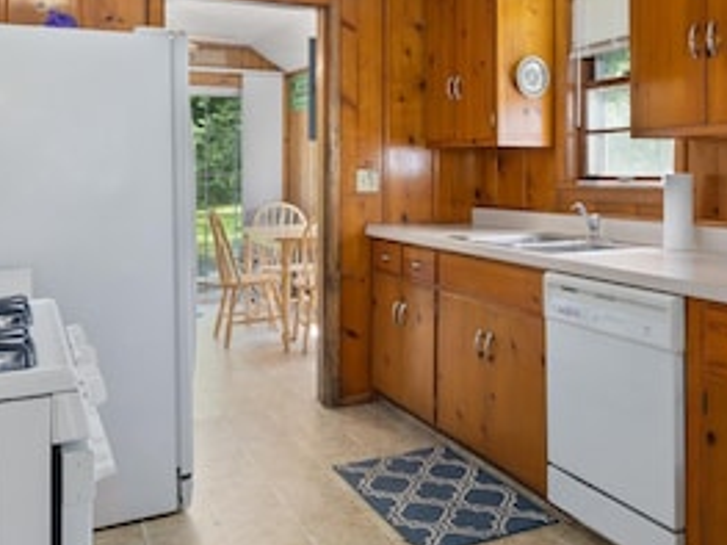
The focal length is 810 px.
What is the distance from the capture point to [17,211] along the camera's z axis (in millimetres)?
2980

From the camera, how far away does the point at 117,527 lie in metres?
3.14

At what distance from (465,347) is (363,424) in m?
0.89

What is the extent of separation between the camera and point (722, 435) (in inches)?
80.6

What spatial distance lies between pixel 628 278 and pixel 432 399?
1.63 metres

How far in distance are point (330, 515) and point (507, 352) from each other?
857 mm

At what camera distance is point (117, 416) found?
3126mm

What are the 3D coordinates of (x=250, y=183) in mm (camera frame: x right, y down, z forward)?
(-1094, -938, 8539)

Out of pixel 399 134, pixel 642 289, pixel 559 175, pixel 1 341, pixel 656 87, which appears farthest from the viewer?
pixel 399 134

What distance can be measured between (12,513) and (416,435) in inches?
106

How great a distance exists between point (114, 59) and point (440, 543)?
6.66 ft

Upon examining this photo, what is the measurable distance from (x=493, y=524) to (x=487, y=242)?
44.3 inches

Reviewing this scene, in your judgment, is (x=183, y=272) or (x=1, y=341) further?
(x=183, y=272)

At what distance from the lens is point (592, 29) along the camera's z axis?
3533mm

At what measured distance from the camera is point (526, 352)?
296cm

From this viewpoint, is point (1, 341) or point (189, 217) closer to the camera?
point (1, 341)

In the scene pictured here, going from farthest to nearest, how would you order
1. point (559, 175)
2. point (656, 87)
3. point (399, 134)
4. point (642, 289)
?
point (399, 134) > point (559, 175) > point (656, 87) > point (642, 289)

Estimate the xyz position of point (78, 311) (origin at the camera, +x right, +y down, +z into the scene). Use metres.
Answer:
(-0.96, 0.12, 3.06)

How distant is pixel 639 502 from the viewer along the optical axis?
2.35 meters

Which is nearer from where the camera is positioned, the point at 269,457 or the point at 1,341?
the point at 1,341

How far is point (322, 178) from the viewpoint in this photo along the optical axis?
4.38m

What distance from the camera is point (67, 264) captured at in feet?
9.95

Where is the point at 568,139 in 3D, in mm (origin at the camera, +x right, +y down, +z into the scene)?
(981, -632, 3692)
